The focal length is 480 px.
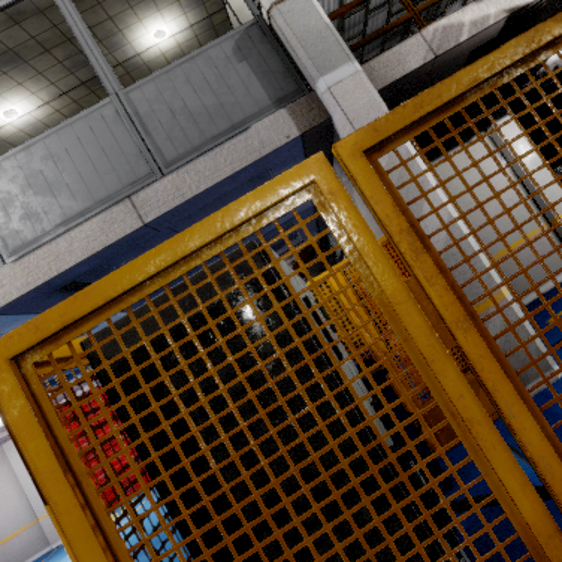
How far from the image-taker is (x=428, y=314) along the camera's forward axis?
1.17 m

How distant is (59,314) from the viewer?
1.26m

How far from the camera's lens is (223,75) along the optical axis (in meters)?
5.69

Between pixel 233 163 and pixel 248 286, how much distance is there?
4348 millimetres

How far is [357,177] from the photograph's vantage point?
47.0 inches

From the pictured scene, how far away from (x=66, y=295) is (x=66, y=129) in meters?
2.10

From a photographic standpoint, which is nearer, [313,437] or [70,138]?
[313,437]

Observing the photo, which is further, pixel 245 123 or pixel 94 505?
pixel 245 123

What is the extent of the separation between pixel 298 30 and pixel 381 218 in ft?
16.2

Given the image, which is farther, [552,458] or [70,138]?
[70,138]

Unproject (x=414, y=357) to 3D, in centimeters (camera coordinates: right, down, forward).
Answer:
(34, 19, 118)

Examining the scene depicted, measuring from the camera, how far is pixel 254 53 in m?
5.67

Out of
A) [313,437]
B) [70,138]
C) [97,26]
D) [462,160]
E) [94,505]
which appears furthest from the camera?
[462,160]

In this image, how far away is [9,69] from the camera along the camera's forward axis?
23.2 feet

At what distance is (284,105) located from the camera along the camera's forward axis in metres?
5.60

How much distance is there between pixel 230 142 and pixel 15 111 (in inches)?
172

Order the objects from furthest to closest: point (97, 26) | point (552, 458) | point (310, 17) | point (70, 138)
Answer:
point (97, 26), point (70, 138), point (310, 17), point (552, 458)

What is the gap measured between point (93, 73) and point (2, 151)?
221cm

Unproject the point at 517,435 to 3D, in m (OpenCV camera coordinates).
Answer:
(0.57, 0.37, 1.12)

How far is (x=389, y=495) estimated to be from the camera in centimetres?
118

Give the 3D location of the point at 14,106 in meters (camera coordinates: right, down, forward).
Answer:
(-4.11, -2.77, 7.82)

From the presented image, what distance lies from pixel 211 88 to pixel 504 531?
17.2 feet

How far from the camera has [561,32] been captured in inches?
45.4
